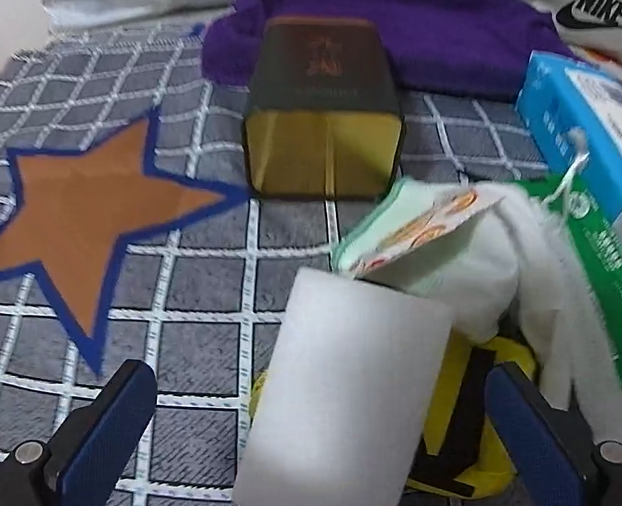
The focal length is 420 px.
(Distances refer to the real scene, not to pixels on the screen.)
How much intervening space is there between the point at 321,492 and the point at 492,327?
9.1 centimetres

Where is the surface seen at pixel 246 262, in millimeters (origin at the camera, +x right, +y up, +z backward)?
(-32, -5, -205)

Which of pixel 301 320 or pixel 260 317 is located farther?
pixel 260 317

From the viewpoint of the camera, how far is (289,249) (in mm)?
211

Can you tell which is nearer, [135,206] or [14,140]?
[135,206]

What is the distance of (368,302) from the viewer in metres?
0.120

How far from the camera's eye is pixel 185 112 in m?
0.277

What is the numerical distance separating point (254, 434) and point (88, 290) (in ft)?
0.420

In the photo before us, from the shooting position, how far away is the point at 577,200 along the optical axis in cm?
19.8

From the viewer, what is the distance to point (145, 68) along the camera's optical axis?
318 mm

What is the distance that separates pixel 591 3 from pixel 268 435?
1.940ft

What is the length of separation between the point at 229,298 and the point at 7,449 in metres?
0.135

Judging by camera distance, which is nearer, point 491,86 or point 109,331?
point 109,331

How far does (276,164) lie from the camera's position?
8.41 inches

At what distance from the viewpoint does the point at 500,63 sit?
282 millimetres

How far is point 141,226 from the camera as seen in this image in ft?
0.709

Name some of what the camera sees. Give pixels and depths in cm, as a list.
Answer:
- white cloth [503, 267]: 14.3 cm
- patterned green-and-white cloth [415, 226]: 16.9 cm
- white foam block [348, 401]: 11.3 cm
- dark tin box [324, 118]: 18.8 cm

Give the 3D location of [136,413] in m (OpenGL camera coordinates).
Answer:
(-0.045, -0.041, -0.094)
